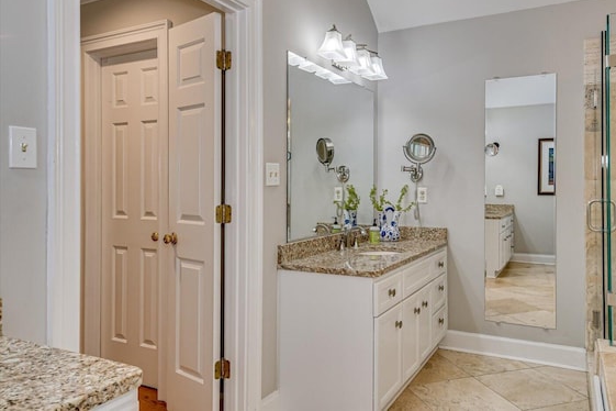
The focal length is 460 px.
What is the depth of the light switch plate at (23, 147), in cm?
129.9
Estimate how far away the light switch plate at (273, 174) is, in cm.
236.3
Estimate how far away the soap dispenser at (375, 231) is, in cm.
327.0
